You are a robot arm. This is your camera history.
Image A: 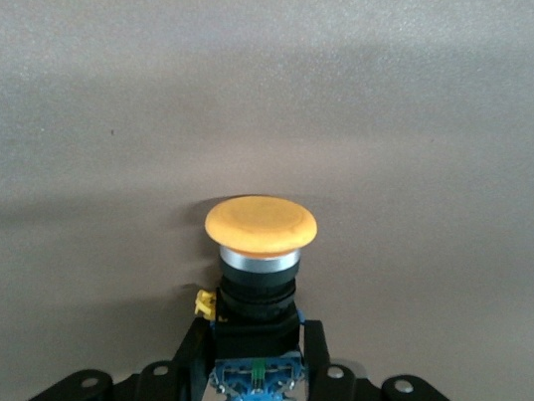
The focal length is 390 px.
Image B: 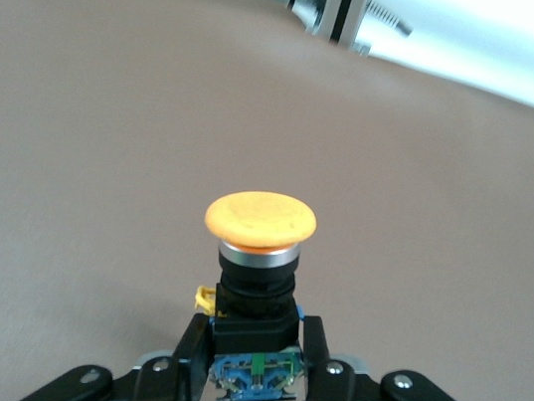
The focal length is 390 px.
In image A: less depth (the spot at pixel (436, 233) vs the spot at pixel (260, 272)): The spot at pixel (260, 272).
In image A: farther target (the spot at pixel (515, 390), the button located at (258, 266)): The spot at pixel (515, 390).
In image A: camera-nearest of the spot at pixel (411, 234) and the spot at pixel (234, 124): The spot at pixel (234, 124).
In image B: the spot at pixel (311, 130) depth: 34.9 centimetres.
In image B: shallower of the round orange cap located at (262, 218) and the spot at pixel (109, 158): The round orange cap located at (262, 218).
